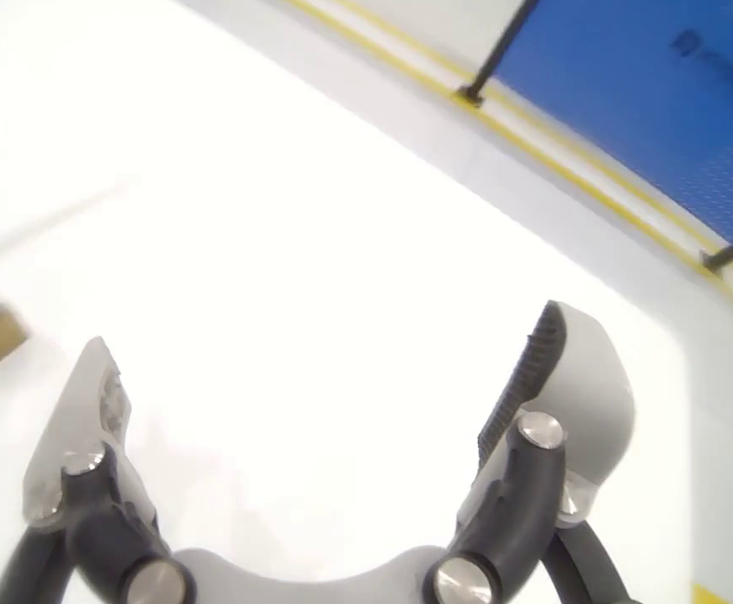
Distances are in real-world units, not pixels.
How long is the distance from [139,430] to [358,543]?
0.473 ft

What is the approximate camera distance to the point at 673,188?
1948mm

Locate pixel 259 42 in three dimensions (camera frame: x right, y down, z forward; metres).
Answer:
(-0.429, -1.046, 1.592)

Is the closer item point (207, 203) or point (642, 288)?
point (207, 203)

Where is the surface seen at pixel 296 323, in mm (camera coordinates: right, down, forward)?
(-52, 15, 292)

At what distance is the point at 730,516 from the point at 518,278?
56.82 inches

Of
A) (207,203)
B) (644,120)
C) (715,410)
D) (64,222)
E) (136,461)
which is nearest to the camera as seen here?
(136,461)

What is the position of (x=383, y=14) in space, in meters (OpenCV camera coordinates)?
(0.078, -1.367, 1.938)

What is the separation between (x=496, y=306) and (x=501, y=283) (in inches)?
1.21

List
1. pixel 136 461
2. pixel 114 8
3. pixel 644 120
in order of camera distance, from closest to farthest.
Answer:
pixel 136 461 → pixel 114 8 → pixel 644 120

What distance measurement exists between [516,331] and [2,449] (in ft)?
1.235

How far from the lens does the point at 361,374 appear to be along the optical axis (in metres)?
0.290

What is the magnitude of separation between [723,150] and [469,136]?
3.510 feet

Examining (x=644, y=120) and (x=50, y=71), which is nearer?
(x=50, y=71)

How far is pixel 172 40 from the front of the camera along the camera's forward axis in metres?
0.409

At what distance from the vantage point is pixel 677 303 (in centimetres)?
171.8

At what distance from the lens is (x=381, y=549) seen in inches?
9.30

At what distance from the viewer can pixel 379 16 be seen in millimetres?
1948

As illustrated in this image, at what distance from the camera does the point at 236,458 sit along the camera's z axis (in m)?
0.229

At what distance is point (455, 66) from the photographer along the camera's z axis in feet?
6.460

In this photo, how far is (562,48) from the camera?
5.752 ft

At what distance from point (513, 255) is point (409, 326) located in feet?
0.546
